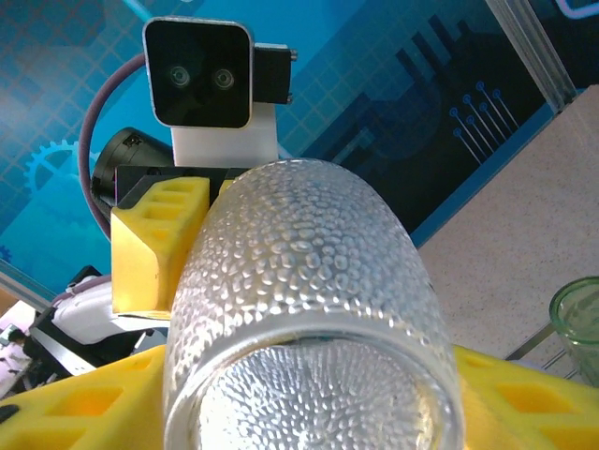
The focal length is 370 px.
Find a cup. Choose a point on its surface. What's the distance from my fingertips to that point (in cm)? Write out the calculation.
Where the fingertips would meet: at (306, 365), depth: about 9.3 cm
Cup: at (309, 342), depth: about 6.4 cm
Forward = object depth - fingertip depth = 6.4 - 9.3 = -2.9 cm
Right of the fingertips: about 0.0 cm
Down from the fingertips: about -1.5 cm
Straight-line distance = sqrt(forward^2 + right^2 + down^2) = sqrt((-2.9)^2 + 0.0^2 + (-1.5)^2) = 3.3 cm
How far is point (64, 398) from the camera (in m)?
0.07
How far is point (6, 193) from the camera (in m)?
0.65
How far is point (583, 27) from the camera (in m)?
0.63
